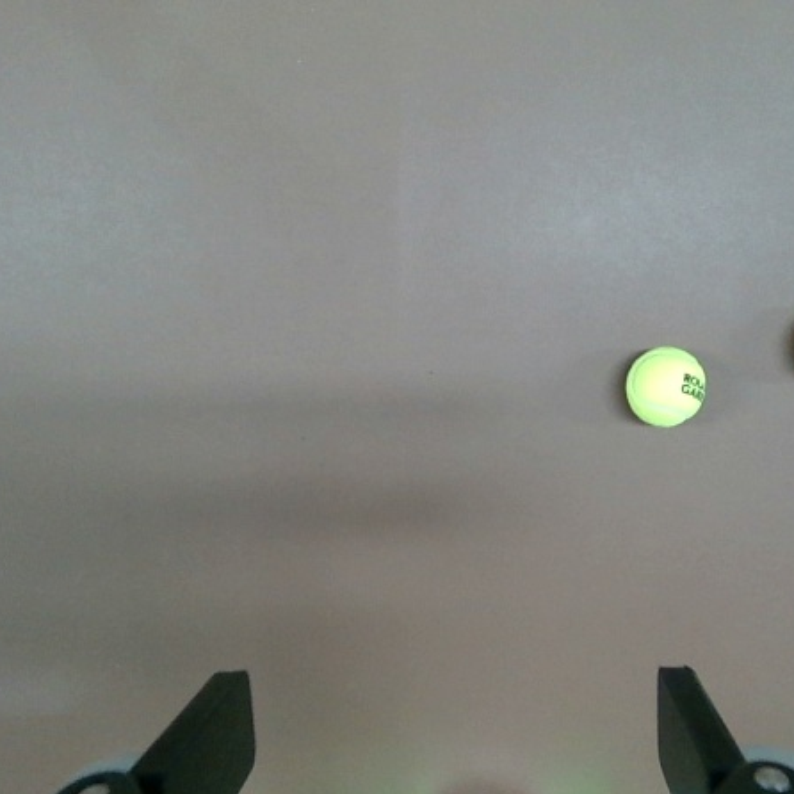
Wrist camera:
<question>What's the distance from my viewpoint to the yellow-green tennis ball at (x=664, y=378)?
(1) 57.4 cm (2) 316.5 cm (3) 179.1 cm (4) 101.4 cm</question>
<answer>1</answer>
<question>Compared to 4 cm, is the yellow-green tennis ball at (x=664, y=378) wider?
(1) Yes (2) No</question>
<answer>1</answer>
